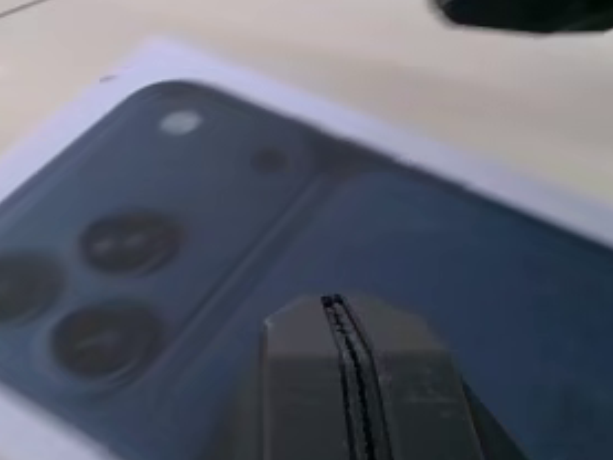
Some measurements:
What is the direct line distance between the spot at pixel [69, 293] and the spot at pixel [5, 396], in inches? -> 0.7
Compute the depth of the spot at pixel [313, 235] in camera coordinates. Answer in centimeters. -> 15.1
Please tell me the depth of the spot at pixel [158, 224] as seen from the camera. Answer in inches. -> 5.9
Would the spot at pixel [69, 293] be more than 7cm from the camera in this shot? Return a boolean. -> true
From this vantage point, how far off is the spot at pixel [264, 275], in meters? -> 0.143
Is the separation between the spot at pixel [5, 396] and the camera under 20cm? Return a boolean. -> true
